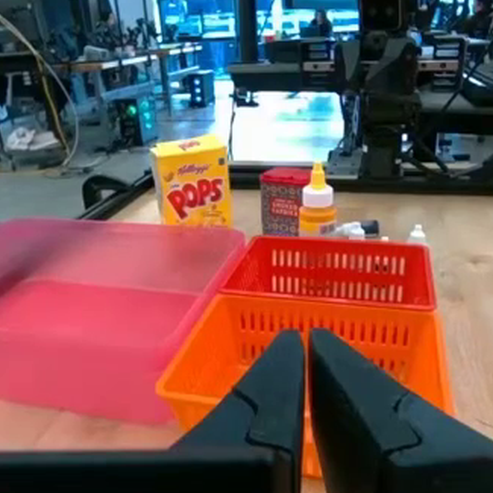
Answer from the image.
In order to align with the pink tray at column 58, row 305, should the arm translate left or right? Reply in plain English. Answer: The pink tray at column 58, row 305 is positioned to the gripper's left.
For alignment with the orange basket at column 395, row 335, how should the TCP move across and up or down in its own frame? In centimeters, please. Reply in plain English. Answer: The sideways and vertical offset from the gripper's axis to the orange basket at column 395, row 335 is 8.0 centimeters to the right and 10.2 centimeters down.
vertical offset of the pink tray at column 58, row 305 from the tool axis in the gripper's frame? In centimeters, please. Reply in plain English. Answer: The TCP, moving up or down in the tool frame to center on the pink tray at column 58, row 305, needs to go 14.2 centimeters down.
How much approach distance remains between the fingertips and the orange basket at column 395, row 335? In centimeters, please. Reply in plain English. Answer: Depth-wise, along the approach, the orange basket at column 395, row 335 lies in front of the fingers by 19.0 centimeters.
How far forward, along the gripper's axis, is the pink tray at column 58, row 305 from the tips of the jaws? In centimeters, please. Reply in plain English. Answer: The approach depth from the fingertips to the pink tray at column 58, row 305 is about 32.1 centimeters.
